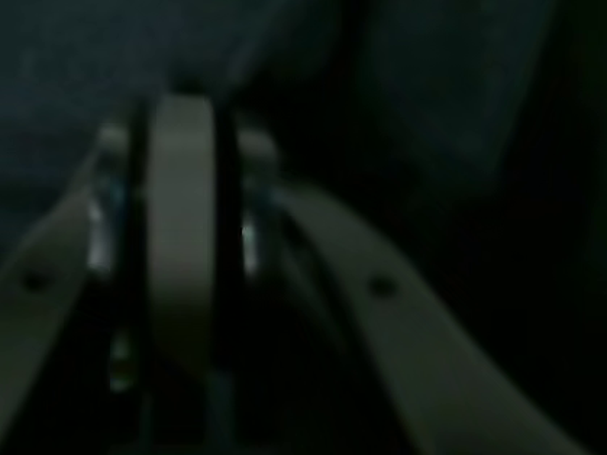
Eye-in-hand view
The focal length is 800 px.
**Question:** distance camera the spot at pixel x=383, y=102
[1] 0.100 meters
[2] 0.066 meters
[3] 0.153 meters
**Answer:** [3]

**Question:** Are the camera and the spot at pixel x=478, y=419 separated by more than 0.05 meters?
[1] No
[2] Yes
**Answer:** [2]

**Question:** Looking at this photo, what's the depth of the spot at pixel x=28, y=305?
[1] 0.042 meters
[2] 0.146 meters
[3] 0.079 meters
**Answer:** [3]

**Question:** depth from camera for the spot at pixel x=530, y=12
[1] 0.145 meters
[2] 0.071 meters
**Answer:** [1]

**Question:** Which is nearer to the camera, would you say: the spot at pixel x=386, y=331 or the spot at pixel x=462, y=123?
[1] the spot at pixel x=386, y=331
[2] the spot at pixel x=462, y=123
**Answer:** [1]

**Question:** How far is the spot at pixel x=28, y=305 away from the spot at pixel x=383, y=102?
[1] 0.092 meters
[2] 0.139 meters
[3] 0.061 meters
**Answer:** [1]

